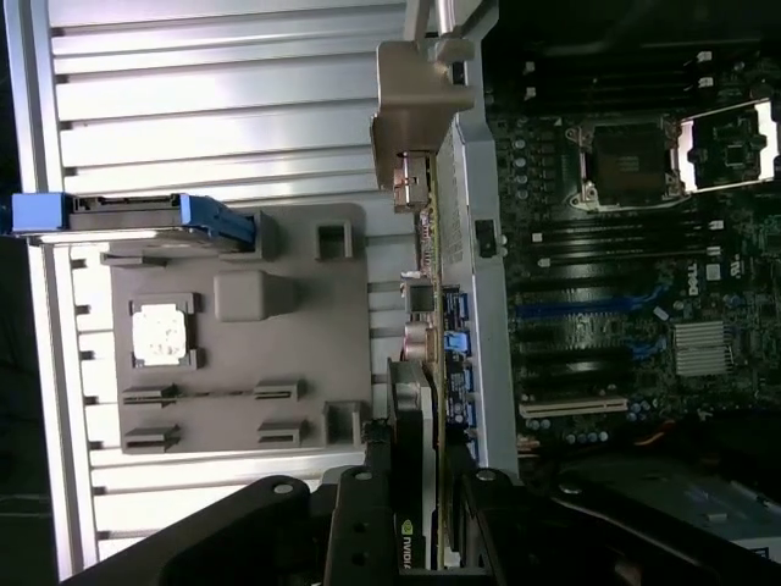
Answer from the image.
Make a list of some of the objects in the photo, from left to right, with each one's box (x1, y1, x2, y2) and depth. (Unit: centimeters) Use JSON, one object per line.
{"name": "gray plastic tray", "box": [107, 204, 371, 453], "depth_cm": 41.1}
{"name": "silver computer processor", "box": [132, 304, 188, 366], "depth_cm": 39.3}
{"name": "black computer motherboard", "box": [486, 46, 781, 452], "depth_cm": 39.6}

